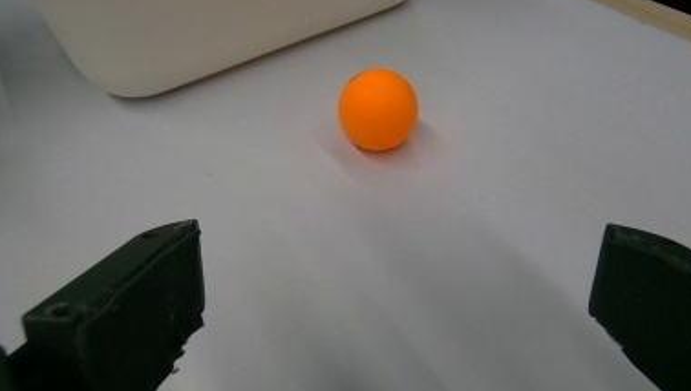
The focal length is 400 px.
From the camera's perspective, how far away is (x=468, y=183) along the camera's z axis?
192 mm

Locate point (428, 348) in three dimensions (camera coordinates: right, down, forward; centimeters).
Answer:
(3.0, 5.6, 14.3)

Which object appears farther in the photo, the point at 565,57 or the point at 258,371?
the point at 565,57

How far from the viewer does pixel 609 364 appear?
0.448ft

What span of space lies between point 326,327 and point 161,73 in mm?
171

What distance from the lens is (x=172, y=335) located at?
0.210 ft

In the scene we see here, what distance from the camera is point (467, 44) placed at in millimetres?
276

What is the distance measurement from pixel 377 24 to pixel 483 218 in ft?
0.602

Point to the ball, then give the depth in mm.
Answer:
(377, 110), 186 mm

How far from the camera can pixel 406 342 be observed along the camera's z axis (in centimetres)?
14.4

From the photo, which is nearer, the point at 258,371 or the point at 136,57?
the point at 258,371

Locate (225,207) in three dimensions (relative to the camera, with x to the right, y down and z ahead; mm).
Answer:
(-56, 6, 187)

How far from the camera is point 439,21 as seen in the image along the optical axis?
0.298 meters

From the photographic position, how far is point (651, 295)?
0.072 m

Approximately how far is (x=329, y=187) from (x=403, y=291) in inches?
2.48

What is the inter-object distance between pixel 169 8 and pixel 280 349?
0.178m

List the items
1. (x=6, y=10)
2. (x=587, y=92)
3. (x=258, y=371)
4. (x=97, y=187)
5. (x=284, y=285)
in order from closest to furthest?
1. (x=258, y=371)
2. (x=284, y=285)
3. (x=97, y=187)
4. (x=587, y=92)
5. (x=6, y=10)

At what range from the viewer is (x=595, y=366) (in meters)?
0.136
